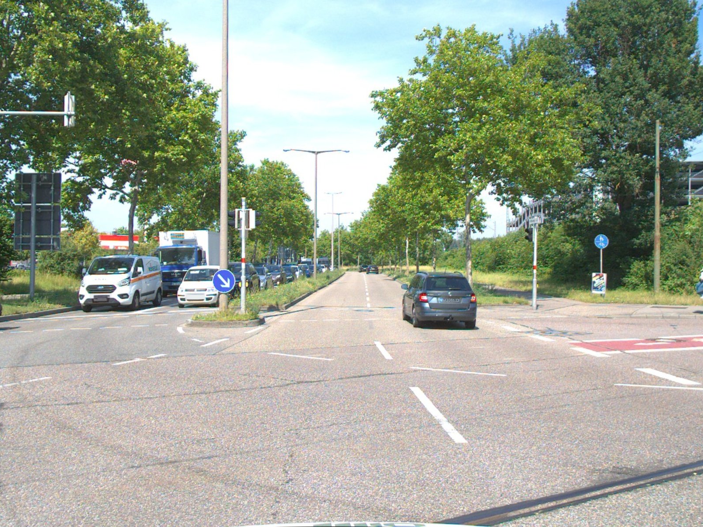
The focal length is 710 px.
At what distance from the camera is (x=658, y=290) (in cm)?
3410

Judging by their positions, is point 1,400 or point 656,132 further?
point 656,132

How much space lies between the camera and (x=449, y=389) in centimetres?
910

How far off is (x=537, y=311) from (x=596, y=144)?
68.9ft

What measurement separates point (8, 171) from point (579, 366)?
24437 mm

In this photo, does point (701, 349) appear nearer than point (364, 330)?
Yes

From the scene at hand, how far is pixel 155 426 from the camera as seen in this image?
22.7 feet

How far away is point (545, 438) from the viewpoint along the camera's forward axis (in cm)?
655

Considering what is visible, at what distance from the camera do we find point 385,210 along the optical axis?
6800 cm

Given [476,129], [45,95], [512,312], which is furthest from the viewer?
[476,129]

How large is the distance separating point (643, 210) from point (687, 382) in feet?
111

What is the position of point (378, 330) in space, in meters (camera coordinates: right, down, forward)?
(0.69, 1.60, 17.78)

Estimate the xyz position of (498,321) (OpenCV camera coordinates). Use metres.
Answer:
(4.48, 1.69, 21.82)

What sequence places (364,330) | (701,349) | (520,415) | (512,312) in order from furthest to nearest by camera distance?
1. (512,312)
2. (364,330)
3. (701,349)
4. (520,415)

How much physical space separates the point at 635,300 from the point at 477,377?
22282mm

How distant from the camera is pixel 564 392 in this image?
8970 millimetres

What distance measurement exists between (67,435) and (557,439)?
4471mm

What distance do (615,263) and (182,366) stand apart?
4137cm

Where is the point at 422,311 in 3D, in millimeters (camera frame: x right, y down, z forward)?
(1788, 1167, 18063)

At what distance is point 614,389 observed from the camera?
9.35 meters

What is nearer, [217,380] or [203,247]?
[217,380]

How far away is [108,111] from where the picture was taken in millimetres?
25141

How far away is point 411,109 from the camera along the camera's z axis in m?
33.3
